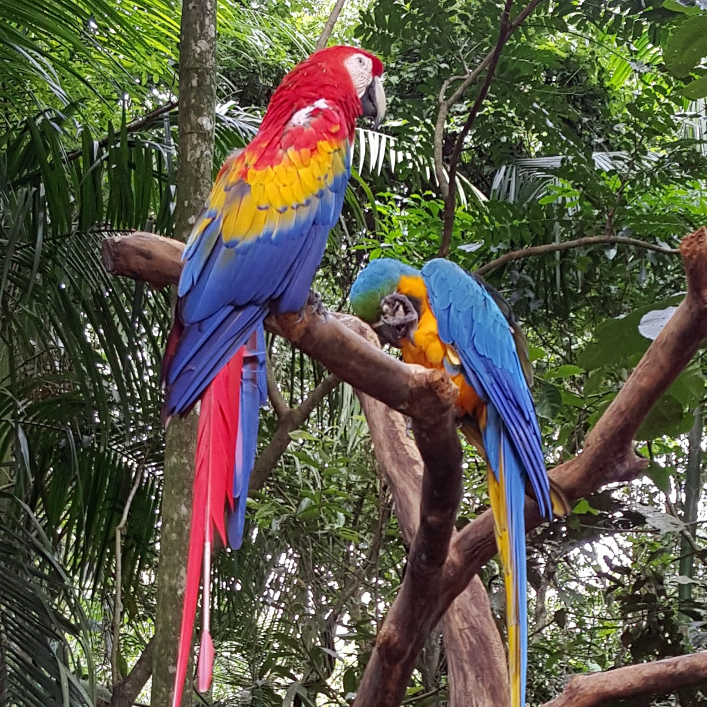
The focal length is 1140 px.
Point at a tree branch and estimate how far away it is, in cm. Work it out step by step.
Pixel: (570, 245)
Edges: (474, 271), (677, 248)
Size in the image = √((677 - 474)² + (271 - 248)²) = 204 px
Physical size ≈ 36.1 cm
Distance = focal length · physical size / size in the image = 1140 · 36.1 / 204 = 201.7 cm
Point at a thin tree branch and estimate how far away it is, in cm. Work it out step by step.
Pixel: (119, 574)
Edges: (115, 683), (144, 458)
Size in the image = √((144 - 115)² + (683 - 458)²) = 227 px
Physical size ≈ 39.9 cm
Distance = focal length · physical size / size in the image = 1140 · 39.9 / 227 = 200.4 cm
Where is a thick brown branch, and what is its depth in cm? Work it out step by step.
Pixel: (300, 333)
Edges: (107, 240), (452, 398)
Size in the image = √((452 - 107)² + (398 - 240)²) = 379 px
Physical size ≈ 46.2 cm
Distance = focal length · physical size / size in the image = 1140 · 46.2 / 379 = 139.0 cm
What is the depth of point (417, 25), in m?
2.095
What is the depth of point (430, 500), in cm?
149.4
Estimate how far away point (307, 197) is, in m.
1.532
